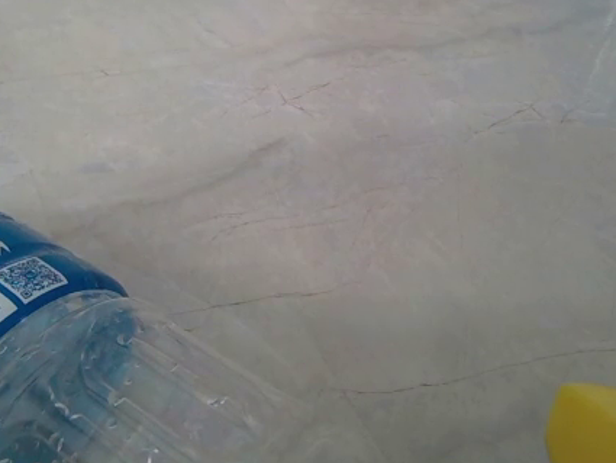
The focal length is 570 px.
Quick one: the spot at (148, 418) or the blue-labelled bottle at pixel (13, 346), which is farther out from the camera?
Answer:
That's the spot at (148, 418).
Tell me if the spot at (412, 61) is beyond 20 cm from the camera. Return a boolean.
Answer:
True
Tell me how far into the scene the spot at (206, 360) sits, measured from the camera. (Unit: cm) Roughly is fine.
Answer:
Depth: 17 cm.
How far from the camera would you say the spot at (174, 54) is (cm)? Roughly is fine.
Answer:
26 cm, roughly.
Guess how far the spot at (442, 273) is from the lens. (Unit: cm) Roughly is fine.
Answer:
The camera is 19 cm from the spot at (442, 273).
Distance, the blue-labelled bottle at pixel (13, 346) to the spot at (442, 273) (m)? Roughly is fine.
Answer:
0.13 m or so.
